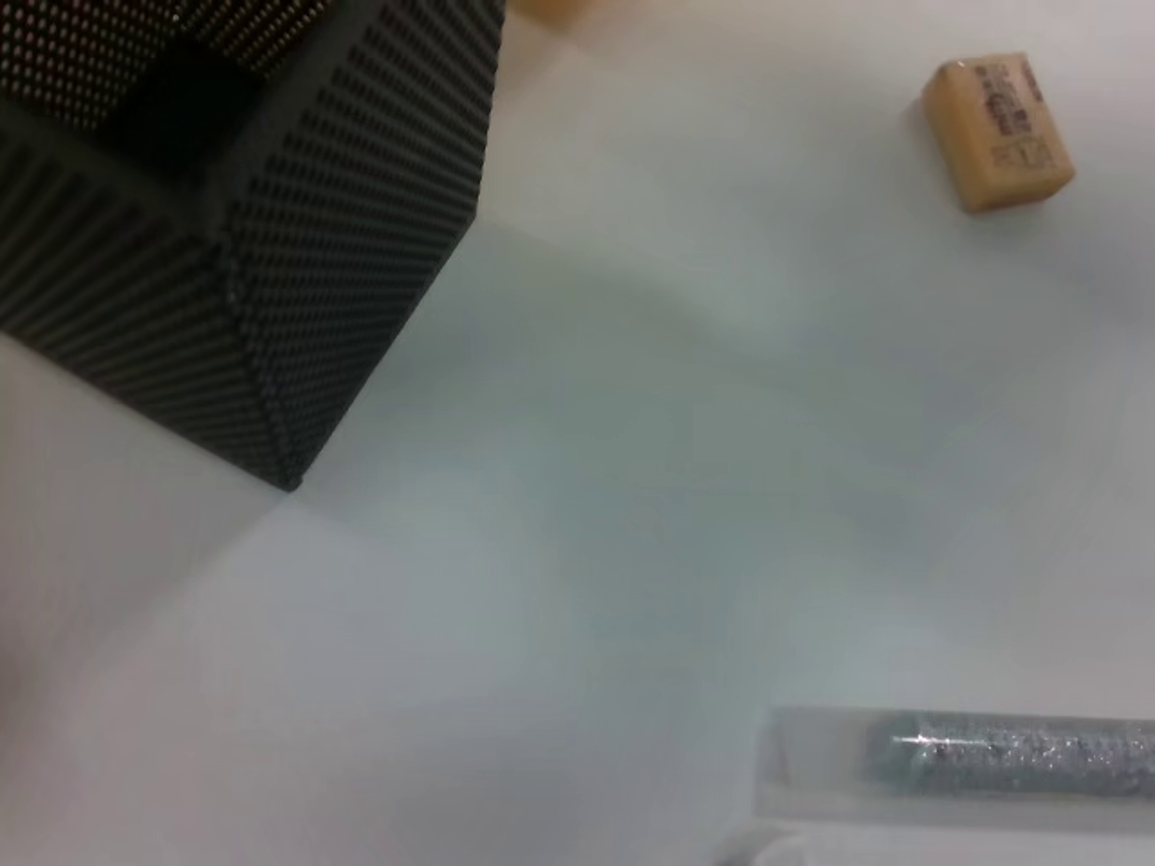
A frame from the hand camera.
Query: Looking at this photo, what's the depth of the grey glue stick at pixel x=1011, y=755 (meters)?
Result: About 0.202 m.
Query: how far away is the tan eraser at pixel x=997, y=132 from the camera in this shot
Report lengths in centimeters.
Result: About 24.3 cm.
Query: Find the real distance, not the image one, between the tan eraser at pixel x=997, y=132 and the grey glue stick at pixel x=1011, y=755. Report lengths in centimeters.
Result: About 13.2 cm.
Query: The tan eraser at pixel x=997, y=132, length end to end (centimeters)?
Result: About 3.5 cm.
